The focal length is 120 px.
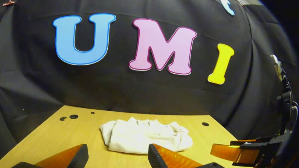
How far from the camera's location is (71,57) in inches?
20.64

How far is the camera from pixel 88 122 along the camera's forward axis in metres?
0.565

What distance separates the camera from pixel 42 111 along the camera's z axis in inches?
23.15

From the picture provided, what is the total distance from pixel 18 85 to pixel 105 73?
2.079ft

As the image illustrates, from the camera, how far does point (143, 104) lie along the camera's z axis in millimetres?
727

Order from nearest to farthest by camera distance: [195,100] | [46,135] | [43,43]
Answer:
1. [46,135]
2. [43,43]
3. [195,100]

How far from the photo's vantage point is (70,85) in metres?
0.609

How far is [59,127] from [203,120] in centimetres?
89.1

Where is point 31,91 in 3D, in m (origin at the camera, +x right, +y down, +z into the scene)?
(-0.771, 0.038, 0.516)

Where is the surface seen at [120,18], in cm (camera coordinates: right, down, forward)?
(-12.2, -38.2, 51.5)

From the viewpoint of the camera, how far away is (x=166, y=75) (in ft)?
2.179

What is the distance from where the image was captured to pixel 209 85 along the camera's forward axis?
0.729 meters

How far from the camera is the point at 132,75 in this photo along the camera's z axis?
0.640 meters

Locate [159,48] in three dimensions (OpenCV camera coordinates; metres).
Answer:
(0.060, -0.205, 0.592)

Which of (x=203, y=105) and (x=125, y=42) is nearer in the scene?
(x=125, y=42)

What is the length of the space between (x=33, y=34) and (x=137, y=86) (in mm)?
759

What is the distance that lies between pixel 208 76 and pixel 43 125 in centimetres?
102.2

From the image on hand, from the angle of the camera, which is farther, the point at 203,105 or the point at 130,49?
the point at 203,105

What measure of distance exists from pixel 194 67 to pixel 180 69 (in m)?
0.093

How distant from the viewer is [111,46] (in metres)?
0.554

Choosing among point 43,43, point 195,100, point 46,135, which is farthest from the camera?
point 195,100

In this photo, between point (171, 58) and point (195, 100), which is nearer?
point (171, 58)

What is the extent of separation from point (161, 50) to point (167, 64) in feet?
0.284
